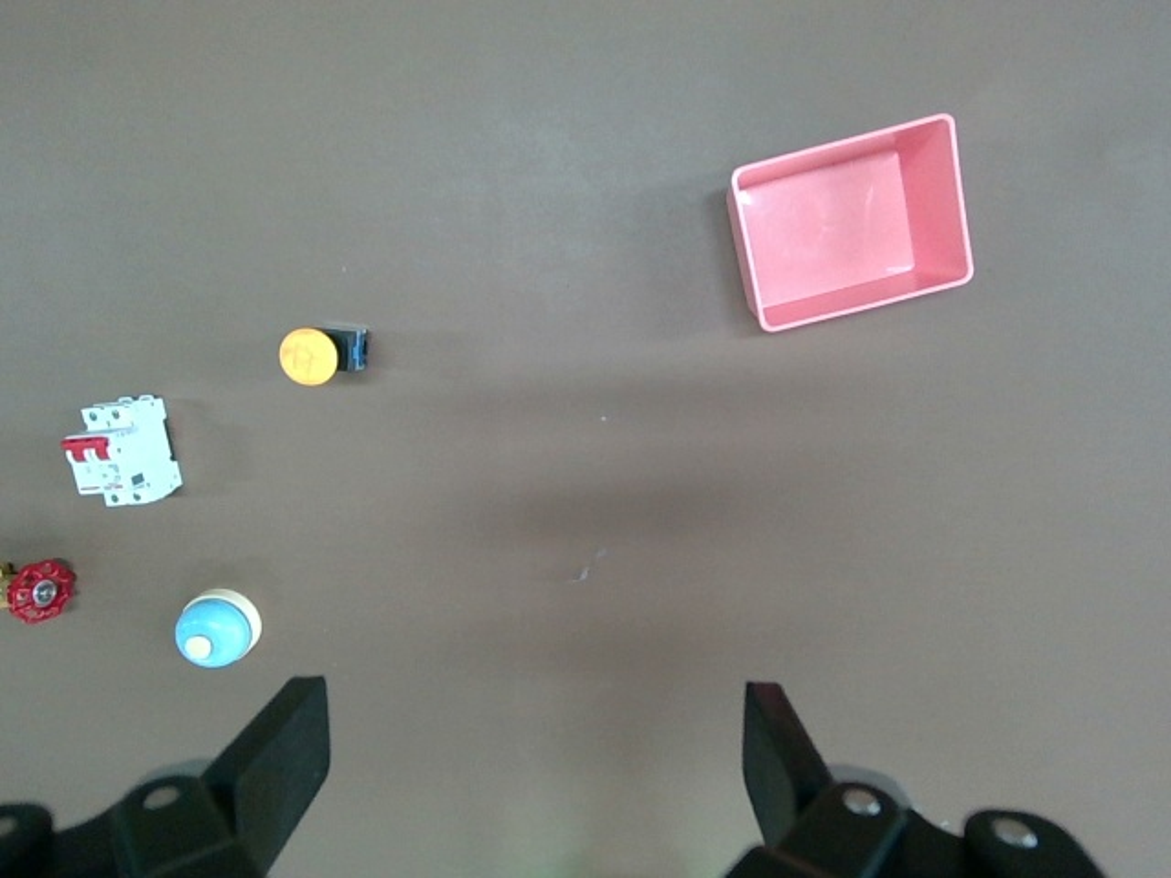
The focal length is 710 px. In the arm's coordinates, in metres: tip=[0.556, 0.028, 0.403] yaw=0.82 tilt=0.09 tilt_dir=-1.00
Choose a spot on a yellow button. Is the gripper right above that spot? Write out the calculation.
Yellow button: at (306, 348)
Where the gripper would land: (583, 411)
Gap right in the picture ≈ -0.183 m
Gap up in the picture ≈ 0.057 m
Picture right, in the arm's axes = (cos(yaw), sin(yaw)) = (cos(0.82), sin(0.82)) = (0.682, 0.731)
Picture up, in the arm's axes = (-sin(yaw), cos(yaw)) = (-0.731, 0.682)
Move = gap right × picture right + gap up × picture up = -0.183 × (0.682, 0.731) + 0.057 × (-0.731, 0.682) = (-0.166, -0.095) m
Target = tip + move = (0.556, 0.028) + (-0.166, -0.095) = (0.390, -0.067) m
Distance to move = √((-0.166)² + (-0.095)²) = 0.191 m
Lined up (within 0.02 m)? 0.191 ≥ 0.02, so no
